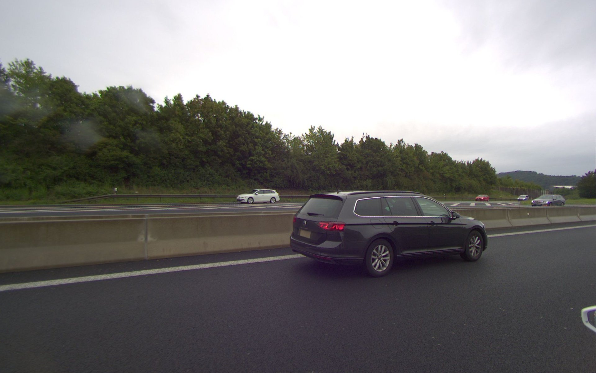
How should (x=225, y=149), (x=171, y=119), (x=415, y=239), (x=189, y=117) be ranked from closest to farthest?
(x=415, y=239), (x=171, y=119), (x=225, y=149), (x=189, y=117)

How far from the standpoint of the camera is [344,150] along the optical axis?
5430 centimetres

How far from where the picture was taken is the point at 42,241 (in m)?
5.48

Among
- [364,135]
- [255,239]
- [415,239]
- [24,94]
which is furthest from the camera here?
[364,135]

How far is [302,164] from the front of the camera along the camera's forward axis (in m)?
48.3

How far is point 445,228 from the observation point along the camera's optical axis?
628cm

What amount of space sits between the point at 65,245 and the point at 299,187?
135 ft

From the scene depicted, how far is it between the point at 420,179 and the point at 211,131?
47.5 m

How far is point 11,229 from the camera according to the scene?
5.28 metres

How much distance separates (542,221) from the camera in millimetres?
14650

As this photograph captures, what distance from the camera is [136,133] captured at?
32.9 metres

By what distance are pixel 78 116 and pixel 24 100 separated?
480 centimetres

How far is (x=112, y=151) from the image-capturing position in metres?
30.9

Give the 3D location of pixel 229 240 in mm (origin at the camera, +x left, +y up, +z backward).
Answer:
(1641, -1143, -7076)

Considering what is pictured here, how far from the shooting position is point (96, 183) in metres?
30.4

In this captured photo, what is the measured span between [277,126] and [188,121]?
13.7 metres

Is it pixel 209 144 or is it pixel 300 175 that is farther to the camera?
pixel 300 175

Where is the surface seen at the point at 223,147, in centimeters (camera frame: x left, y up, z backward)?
(979, 511, -3916)

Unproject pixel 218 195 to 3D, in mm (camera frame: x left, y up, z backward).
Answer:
(9830, -764, -36612)

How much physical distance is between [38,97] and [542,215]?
40.4 metres

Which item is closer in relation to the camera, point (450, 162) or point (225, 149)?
point (225, 149)

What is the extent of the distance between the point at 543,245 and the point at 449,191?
7271 centimetres

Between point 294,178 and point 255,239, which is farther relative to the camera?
point 294,178
